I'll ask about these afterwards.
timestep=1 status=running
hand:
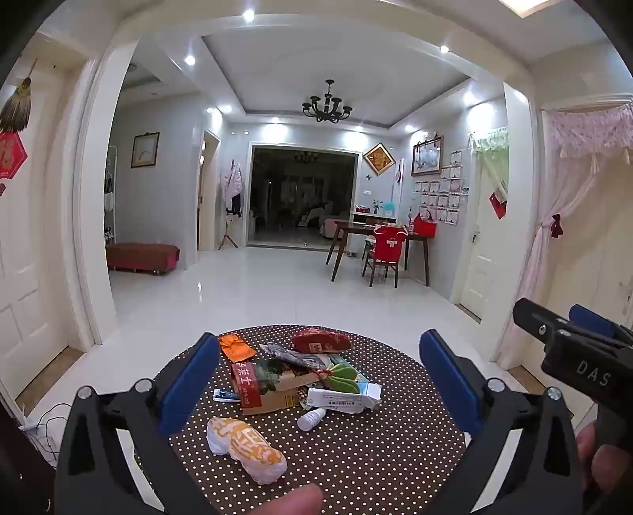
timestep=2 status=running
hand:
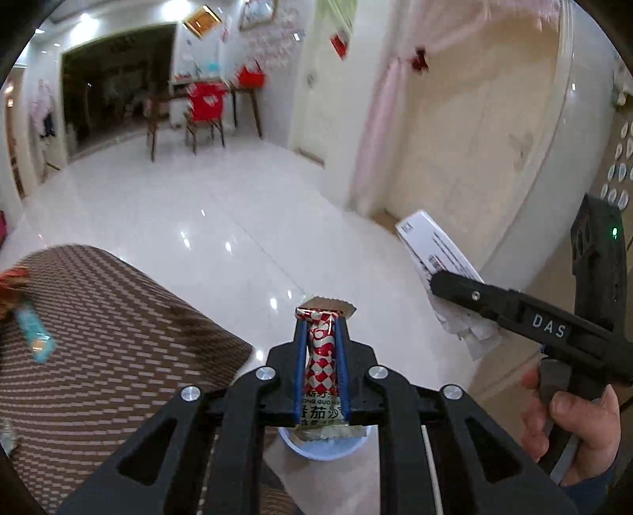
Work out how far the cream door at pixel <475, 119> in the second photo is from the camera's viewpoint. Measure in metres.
1.09 m
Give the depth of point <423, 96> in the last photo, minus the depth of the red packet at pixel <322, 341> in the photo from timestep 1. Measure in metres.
0.75 m
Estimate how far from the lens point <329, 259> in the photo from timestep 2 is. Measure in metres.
1.36 m
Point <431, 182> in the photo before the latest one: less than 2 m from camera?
No
